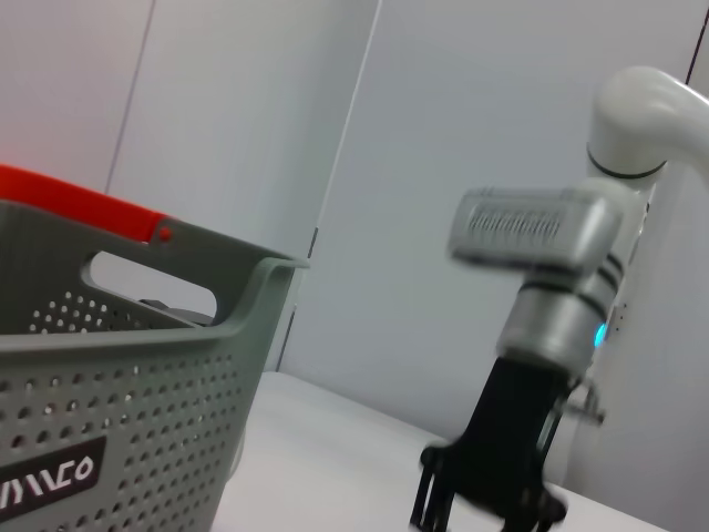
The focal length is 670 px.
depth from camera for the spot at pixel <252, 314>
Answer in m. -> The camera is 0.332 m from the spot at pixel <252, 314>.
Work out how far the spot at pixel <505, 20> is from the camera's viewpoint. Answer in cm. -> I'd say 86.7 cm.
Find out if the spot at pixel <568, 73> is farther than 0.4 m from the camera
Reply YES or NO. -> YES
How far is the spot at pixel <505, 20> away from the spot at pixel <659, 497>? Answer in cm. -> That's roughly 62.4 cm.
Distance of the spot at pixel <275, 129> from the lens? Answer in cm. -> 78.2 cm.
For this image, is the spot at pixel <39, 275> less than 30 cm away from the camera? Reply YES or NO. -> NO
